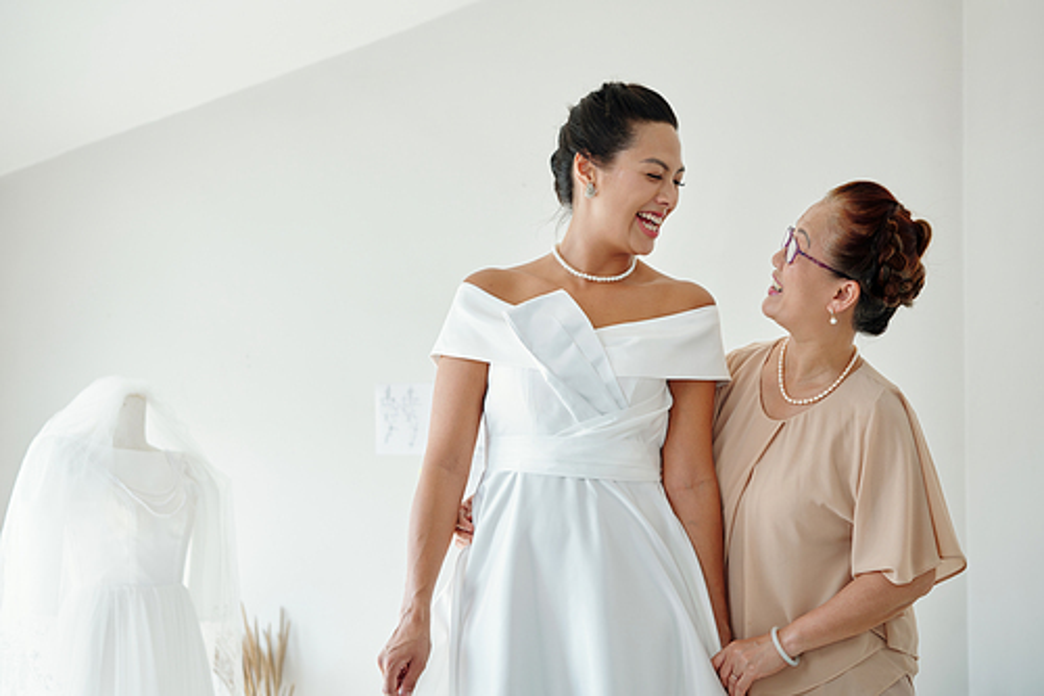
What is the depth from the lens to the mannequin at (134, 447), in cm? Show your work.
Opposite edges: (125, 397), (164, 495)
Real size parallel to the image plane ≈ 33.6 cm
Size in pixels = √((164 - 125)² + (495 - 397)²) = 105 px
Focal length ≈ 900 px
Depth = focal length · real size / size in pixels = 900 · 33.6 / 105 = 288.0 cm
